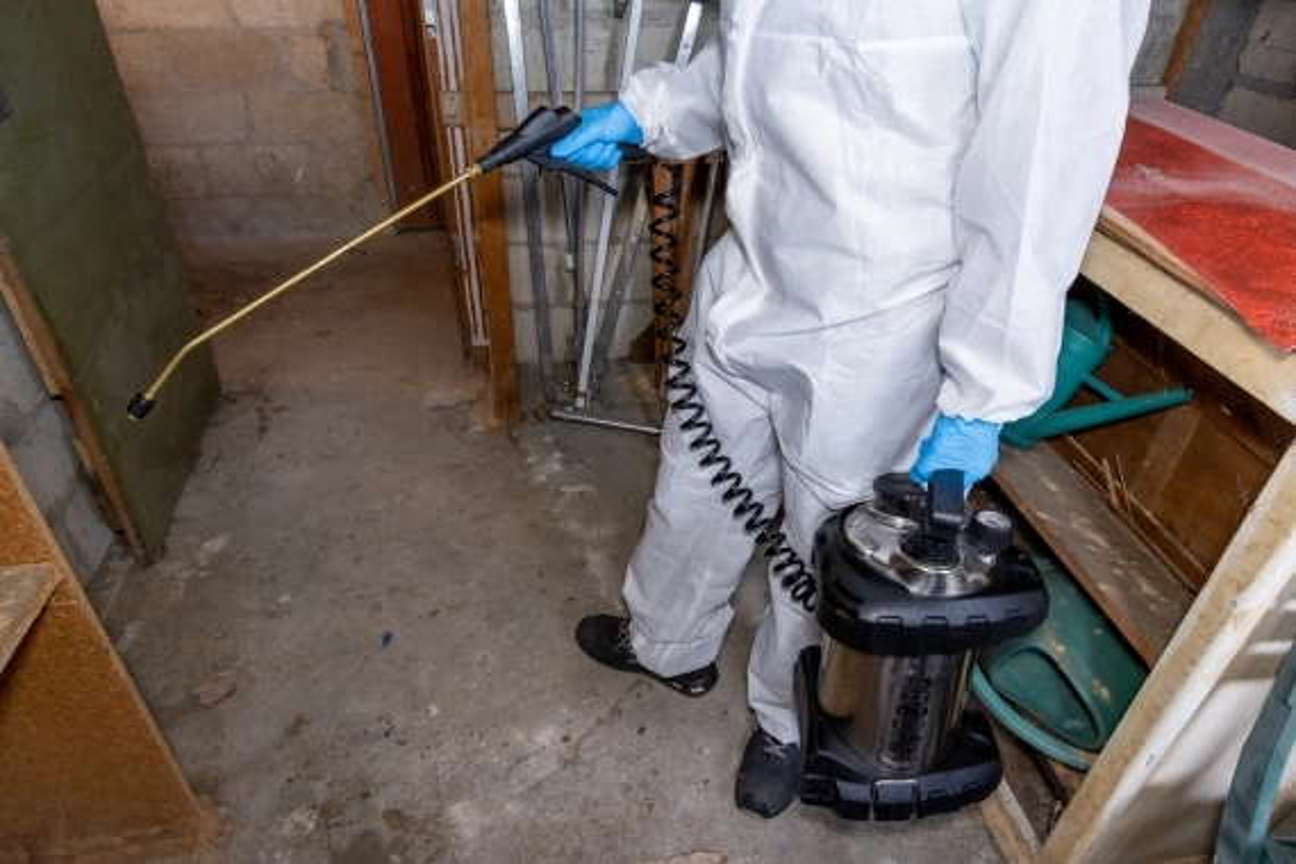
teleop here, will the blue nitrile glove at (599, 137) fit between the pads at 0.13 m open?
A) No
B) Yes
B)
I want to know how far the blue nitrile glove at (599, 137) is from the camera.
A) 6.77 m
B) 1.45 m
C) 3.13 m
B)
Does the pressure sprayer tank at (906, 649) measure less than 0.41 m from side to side?
A) Yes
B) No
A)
Need to know how long the pressure sprayer tank at (906, 649) is before moving on.
A) 0.42 m
B) 0.82 m
A)
How far is the black shoe at (624, 660) from where the picture was taken?
A) 1.22 m
B) 1.75 m
B)
Estimate the black shoe at (624, 660)'s real width, not how big it looks in the image.
A) 0.05 m
B) 0.09 m
B)
